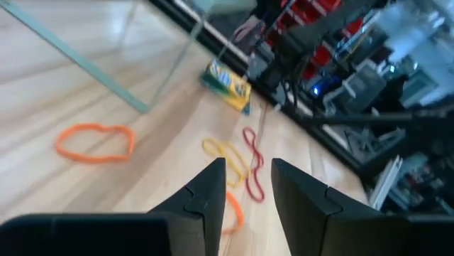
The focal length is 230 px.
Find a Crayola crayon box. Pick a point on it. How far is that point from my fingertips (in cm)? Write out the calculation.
Where the fingertips would meet: at (250, 170), depth ≈ 11.0 cm
Crayola crayon box: at (220, 79), depth ≈ 43.2 cm
Ahead = object depth − fingertip depth = 43.2 − 11.0 = 32.2 cm
Right of the fingertips ≈ -2.6 cm
Down from the fingertips ≈ -11.4 cm
Total distance = √(ahead² + right² + down²) = √(32.2² + (-2.6)² + (-11.4)²) = 34.3 cm
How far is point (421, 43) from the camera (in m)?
3.571
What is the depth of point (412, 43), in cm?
360.2
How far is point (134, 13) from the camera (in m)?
0.447
